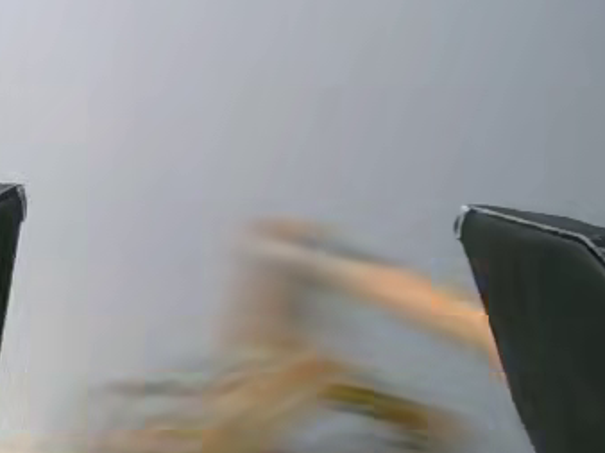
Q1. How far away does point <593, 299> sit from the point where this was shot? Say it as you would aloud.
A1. Eight centimetres

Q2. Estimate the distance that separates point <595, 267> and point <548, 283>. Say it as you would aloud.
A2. One centimetre

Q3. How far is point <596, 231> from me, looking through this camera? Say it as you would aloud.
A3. Nine centimetres

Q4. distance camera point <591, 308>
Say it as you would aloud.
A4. Eight centimetres

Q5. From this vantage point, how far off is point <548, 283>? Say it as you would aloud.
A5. Nine centimetres

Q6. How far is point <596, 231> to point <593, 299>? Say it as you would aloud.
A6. One centimetre

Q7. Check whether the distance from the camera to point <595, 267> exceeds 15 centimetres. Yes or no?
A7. No

